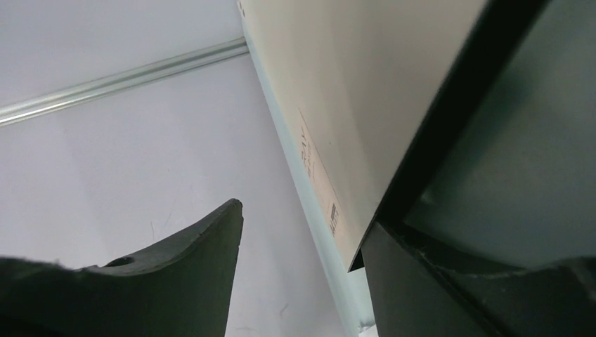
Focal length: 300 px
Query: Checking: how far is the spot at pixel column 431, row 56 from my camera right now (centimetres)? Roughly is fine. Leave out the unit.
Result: 7
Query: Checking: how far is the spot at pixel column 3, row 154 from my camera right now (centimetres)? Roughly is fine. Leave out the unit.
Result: 64
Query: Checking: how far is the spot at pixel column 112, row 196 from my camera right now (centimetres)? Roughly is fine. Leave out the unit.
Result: 66
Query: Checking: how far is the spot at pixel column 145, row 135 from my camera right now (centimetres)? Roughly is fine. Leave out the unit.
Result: 67
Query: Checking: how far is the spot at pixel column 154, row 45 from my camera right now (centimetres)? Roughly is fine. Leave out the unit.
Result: 65
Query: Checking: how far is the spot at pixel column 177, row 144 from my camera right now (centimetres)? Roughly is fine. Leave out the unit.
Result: 68
